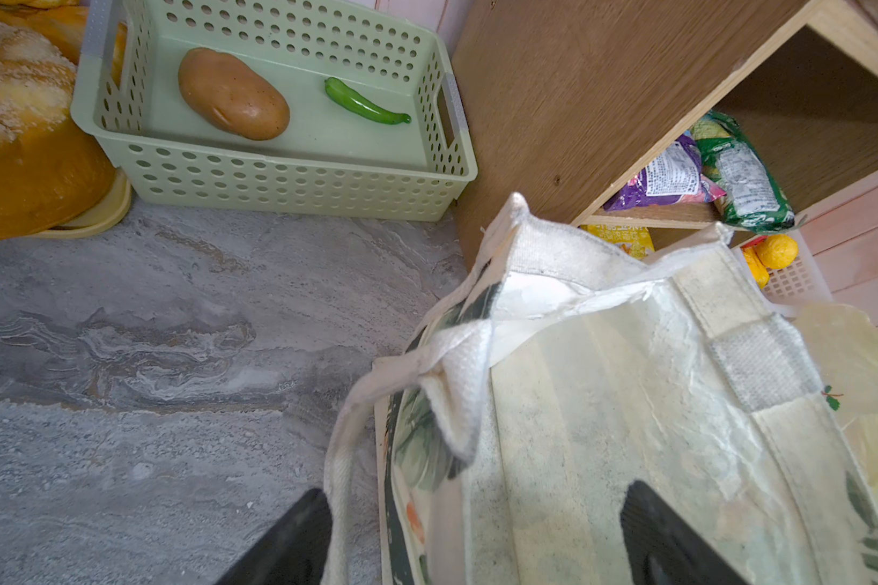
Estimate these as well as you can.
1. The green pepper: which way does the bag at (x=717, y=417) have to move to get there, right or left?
left
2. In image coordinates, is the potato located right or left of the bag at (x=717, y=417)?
left
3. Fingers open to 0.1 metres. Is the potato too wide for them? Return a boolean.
false
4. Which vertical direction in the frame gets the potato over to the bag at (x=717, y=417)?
down
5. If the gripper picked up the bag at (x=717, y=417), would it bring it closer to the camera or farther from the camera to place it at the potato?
farther
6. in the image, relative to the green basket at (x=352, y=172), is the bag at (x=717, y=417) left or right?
right
